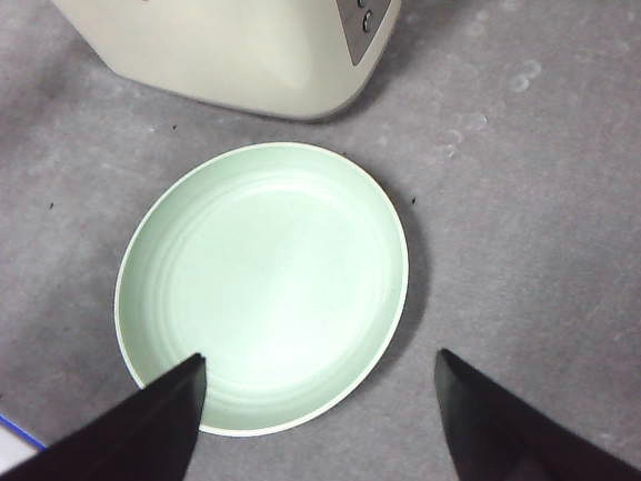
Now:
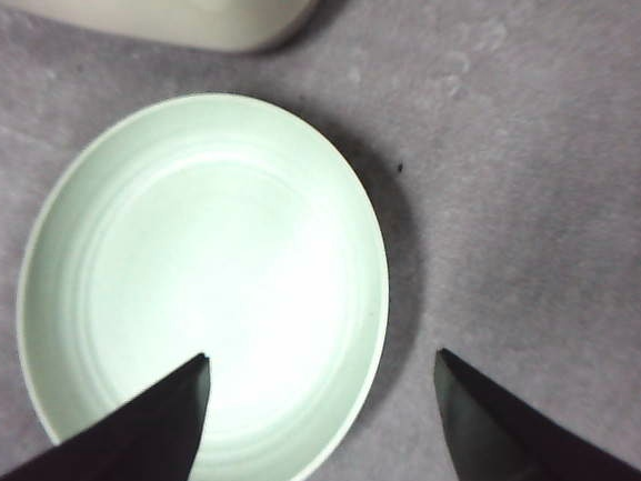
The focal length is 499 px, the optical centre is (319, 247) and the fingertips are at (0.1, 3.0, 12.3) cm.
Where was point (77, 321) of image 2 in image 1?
[157, 303]
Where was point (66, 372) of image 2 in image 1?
[146, 337]
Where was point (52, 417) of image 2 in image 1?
[137, 366]
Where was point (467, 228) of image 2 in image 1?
[460, 241]
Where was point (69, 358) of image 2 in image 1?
[149, 327]
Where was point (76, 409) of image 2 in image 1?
[152, 365]
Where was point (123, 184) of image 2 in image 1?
[206, 205]
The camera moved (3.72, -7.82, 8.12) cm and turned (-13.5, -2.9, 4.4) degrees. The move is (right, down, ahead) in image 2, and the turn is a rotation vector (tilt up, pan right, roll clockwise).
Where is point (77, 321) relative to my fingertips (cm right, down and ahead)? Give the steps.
Same point in image 1: (157, 303)
Lens distortion: small
Corrected for the turn = (157, 303) rotated by (13.5, 2.9, -4.4) degrees = (185, 196)
Shift in y = 196 - 321 = -125 px
Pixels from centre = 196 - 247 = -51 px
Depth = (focal length · move down - pixels from centre · move ahead) / shift = (499 · (-7.82) - (-51) · 8.12) / (-125) = (-3902.18 - (-414.12)) / (-125) = -3488.06 / (-125) = 27.9 cm
Right of the camera = (x - centre x) · depth / focal length = (77 - 319) · 27.9 / 499 = -13.5 cm
Down from the camera = (y - centre y) · depth / focal length = (321 - 247) · 27.9 / 499 = 4.1 cm
Offset = (right, down, depth) - fingertips = (-13.5, 4.1, 27.9) - (0.1, 3.0, 12.3) = (-13.6, 1.1, 15.6) cm
Between the fingers? no
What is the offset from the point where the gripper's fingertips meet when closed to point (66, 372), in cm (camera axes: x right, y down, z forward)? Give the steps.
Same point in image 1: (146, 337)
Lens distortion: small
Corrected for the turn = (146, 337) rotated by (13.5, 2.9, -4.4) degrees = (179, 230)
Shift in y = 230 - 372 = -142 px
Pixels from centre = 230 - 247 = -17 px
Depth = (focal length · move down - pixels from centre · move ahead) / shift = (499 · (-7.82) - (-17) · 8.12) / (-142) = (-3902.18 - (-138.04)) / (-142) = -3764.14 / (-142) = 26.5 cm
Right of the camera = (x - centre x) · depth / focal length = (66 - 319) · 26.5 / 499 = -13.4 cm
Down from the camera = (y - centre y) · depth / focal length = (372 - 247) · 26.5 / 499 = 6.6 cm
Offset = (right, down, depth) - fingertips = (-13.4, 6.6, 26.5) - (0.1, 3.0, 12.3) = (-13.5, 3.6, 14.2) cm
Between the fingers? no
